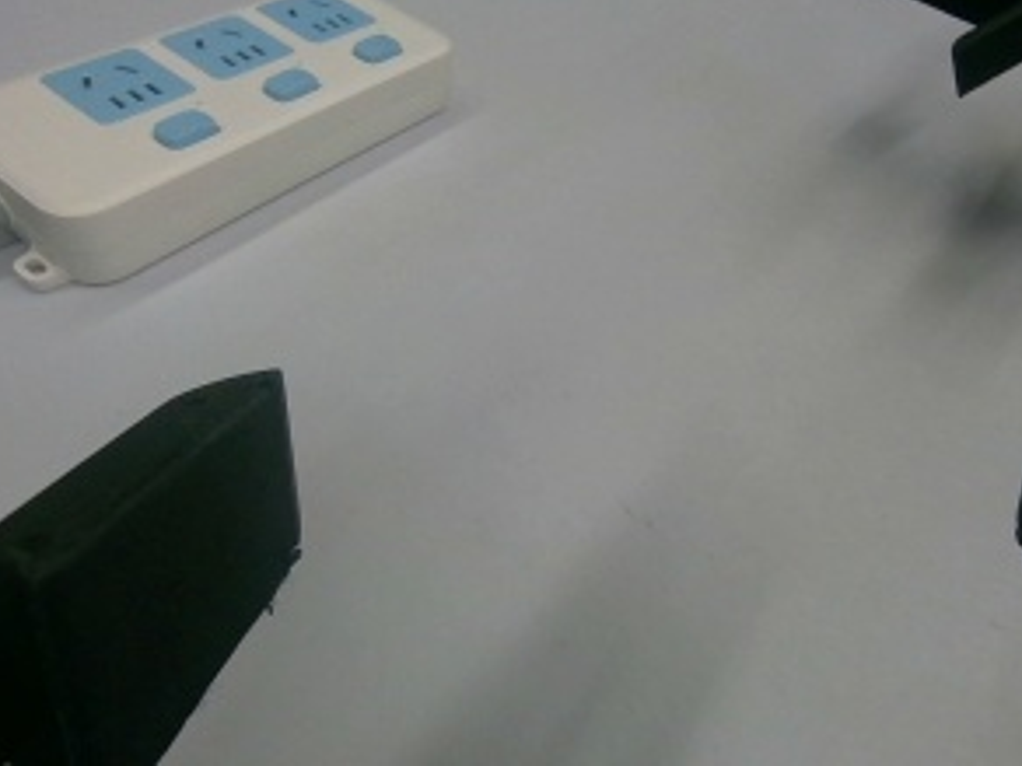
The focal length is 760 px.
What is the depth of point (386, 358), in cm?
23.7
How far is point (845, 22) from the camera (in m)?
0.471
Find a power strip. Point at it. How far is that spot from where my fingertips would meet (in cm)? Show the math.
Where the fingertips would meet: at (653, 397), depth ~ 11.4 cm
Power strip: at (138, 145), depth ~ 23.2 cm
Ahead = object depth - fingertip depth = 23.2 - 11.4 = 11.8 cm
Right of the fingertips ~ -14.8 cm
Down from the fingertips ~ -7.0 cm
Total distance = sqrt(ahead**2 + right**2 + down**2) = sqrt(11.8**2 + (-14.8)**2 + (-7.0)**2) = 20.2 cm
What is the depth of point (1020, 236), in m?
0.357
